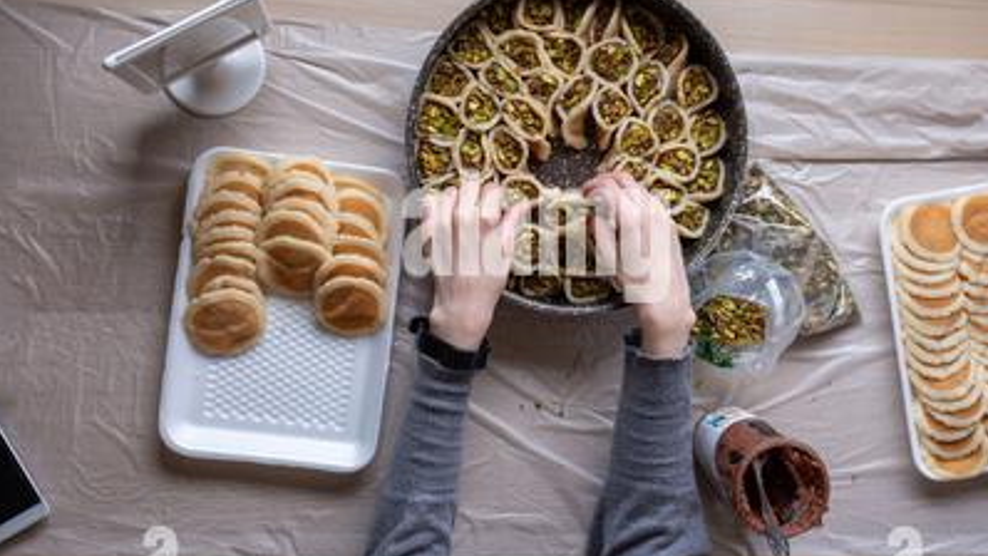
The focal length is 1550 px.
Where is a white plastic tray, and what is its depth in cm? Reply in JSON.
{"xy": [281, 371], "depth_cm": 143.9}
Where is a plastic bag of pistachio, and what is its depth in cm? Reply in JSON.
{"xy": [793, 251], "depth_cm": 151.0}
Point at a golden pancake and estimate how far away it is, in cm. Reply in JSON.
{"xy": [224, 321], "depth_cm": 141.8}
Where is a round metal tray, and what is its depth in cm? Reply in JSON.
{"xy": [589, 160], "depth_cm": 148.7}
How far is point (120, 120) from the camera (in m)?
1.459
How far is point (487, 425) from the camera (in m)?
1.462
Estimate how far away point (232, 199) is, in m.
1.420
